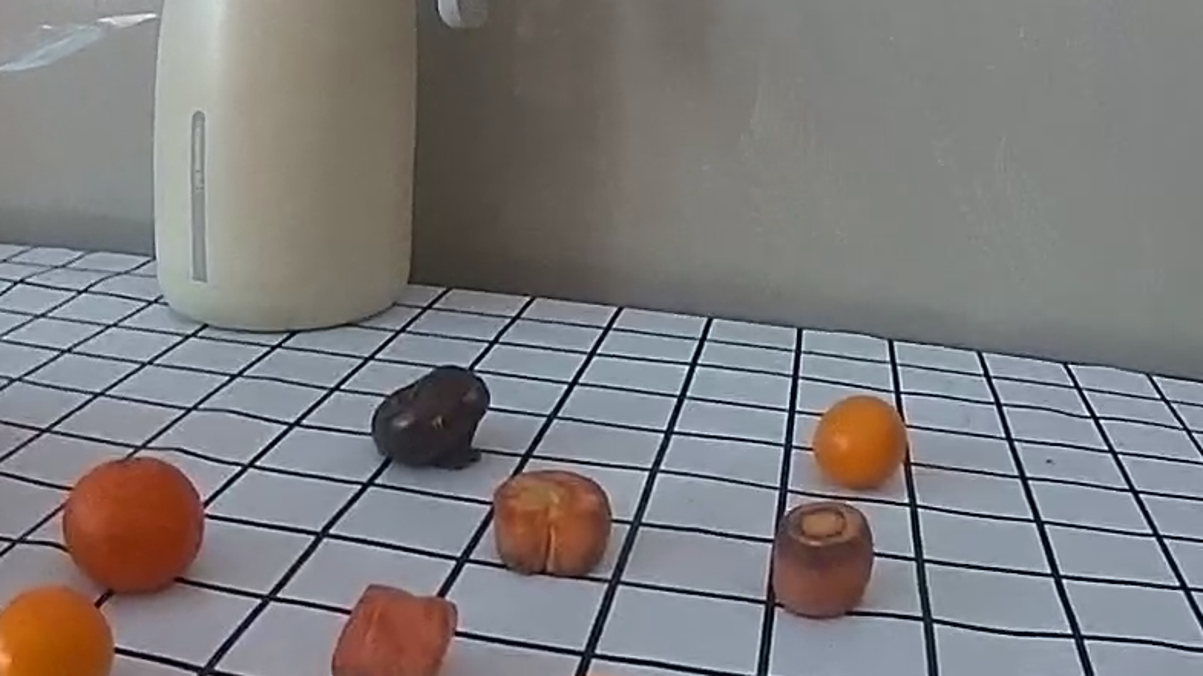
**After releasing the small brown fruit at (549, 518), which way in the camera image should the wrist move to get to the cream thermos jug, left or right?**
left

**As a shutter curtain closes across the frame starting from the left, which is hidden last, the cream thermos jug or the small brown fruit at (549, 518)?**
the small brown fruit

